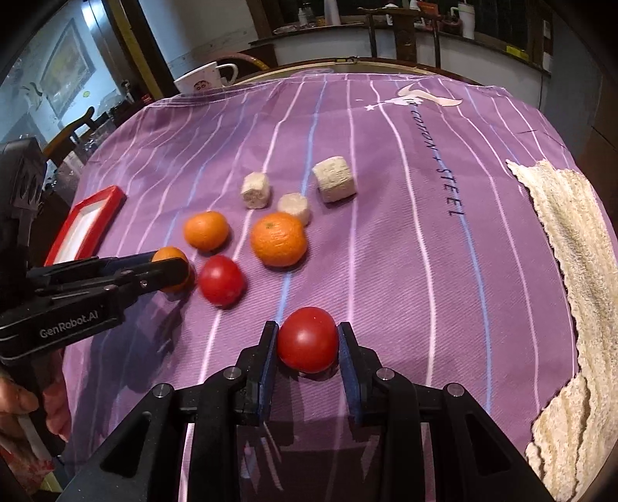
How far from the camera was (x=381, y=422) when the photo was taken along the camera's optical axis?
6.4 cm

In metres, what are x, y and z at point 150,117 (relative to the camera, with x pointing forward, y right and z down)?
(0.364, -0.341, -0.328)

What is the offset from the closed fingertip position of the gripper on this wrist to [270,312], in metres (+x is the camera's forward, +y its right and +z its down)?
(0.015, -0.023, -0.008)

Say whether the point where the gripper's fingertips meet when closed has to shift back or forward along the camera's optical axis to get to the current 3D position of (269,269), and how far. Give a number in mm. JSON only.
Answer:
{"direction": "forward", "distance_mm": 32}

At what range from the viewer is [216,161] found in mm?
247

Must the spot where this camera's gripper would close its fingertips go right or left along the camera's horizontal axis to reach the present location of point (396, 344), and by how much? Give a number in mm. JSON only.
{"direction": "right", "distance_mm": 49}

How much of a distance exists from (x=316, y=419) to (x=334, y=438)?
15 millimetres

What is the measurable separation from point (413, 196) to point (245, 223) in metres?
0.13

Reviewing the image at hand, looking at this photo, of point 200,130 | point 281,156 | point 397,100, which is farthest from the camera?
point 200,130

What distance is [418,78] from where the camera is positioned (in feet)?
1.02

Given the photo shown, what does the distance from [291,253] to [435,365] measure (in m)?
0.11

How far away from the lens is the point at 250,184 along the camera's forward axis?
0.18m

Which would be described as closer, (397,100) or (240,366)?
(240,366)

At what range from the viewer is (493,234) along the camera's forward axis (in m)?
0.14

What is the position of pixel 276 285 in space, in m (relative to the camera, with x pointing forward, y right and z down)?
(0.154, -0.019, 0.012)

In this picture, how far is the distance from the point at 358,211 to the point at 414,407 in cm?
13.7

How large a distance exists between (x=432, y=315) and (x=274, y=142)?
0.751 feet

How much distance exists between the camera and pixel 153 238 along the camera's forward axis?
20.8 cm

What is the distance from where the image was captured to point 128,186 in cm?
28.5

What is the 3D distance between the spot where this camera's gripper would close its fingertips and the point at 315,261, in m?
0.05

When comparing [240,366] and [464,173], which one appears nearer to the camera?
[240,366]

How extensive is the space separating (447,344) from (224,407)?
0.12 meters

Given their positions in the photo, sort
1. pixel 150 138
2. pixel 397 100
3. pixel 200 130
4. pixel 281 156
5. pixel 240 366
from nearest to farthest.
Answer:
pixel 240 366, pixel 281 156, pixel 397 100, pixel 200 130, pixel 150 138

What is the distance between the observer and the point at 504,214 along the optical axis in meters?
0.14

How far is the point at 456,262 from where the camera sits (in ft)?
0.44

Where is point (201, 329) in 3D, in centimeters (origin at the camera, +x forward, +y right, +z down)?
(14.6, -7.0, 4.3)

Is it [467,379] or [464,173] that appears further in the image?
[464,173]
